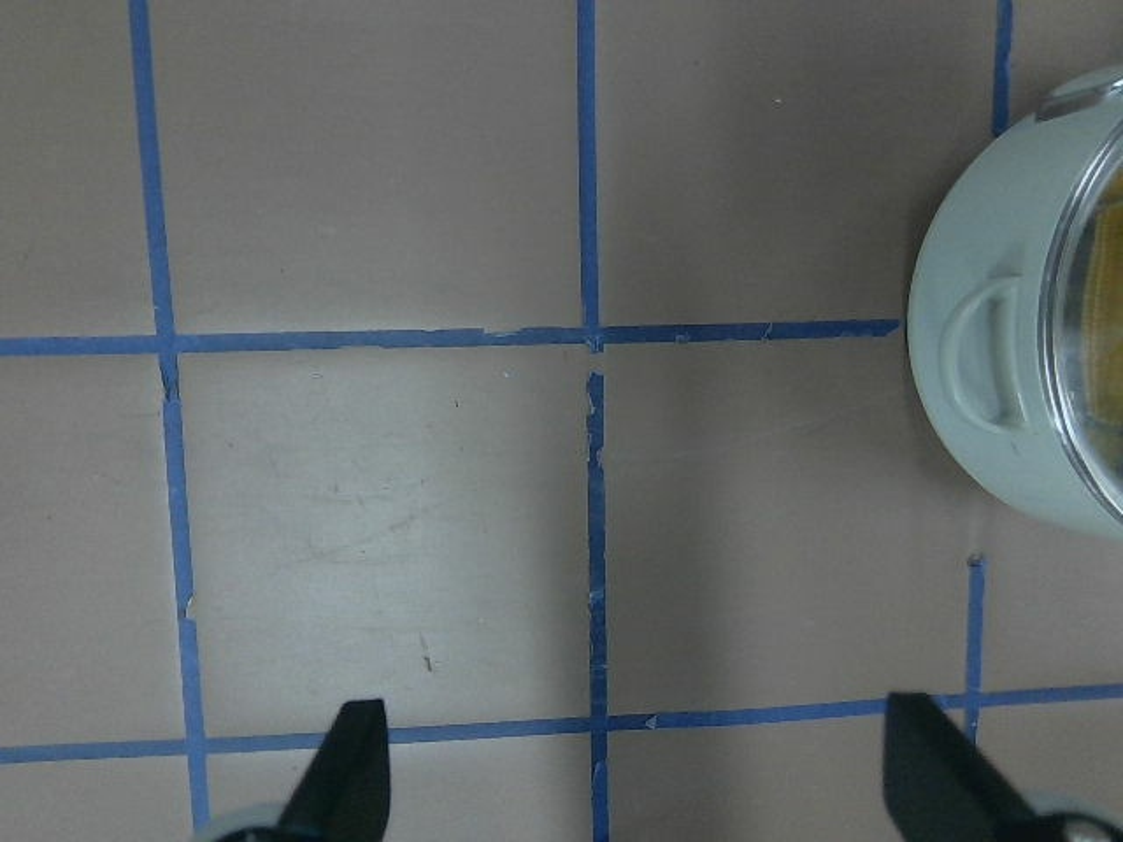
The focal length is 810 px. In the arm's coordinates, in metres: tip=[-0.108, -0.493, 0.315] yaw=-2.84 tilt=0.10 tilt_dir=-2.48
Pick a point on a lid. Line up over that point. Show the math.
Lid: at (1081, 314)
Going straight down, the gripper lands at: (543, 480)
Error right in the picture ≈ 0.234 m
Error up in the picture ≈ 0.084 m
Picture right, in the arm's axes = (cos(yaw), sin(yaw)) = (cos(-2.84), sin(-2.84)) = (-0.955, -0.297)
Picture up, in the arm's axes = (-sin(yaw), cos(yaw)) = (0.297, -0.955)
Move = error right * picture right + error up * picture up = 0.234 * (-0.955, -0.297) + 0.084 * (0.297, -0.955) = (-0.199, -0.150) m
Target = tip + move = (-0.108, -0.493) + (-0.199, -0.150) = (-0.307, -0.643) m
Distance to move = sqrt((-0.199)^2 + (-0.150)^2) = 0.249 m
Lined up to begin with (within 0.02 m)? 0.249 >= 0.02, so no
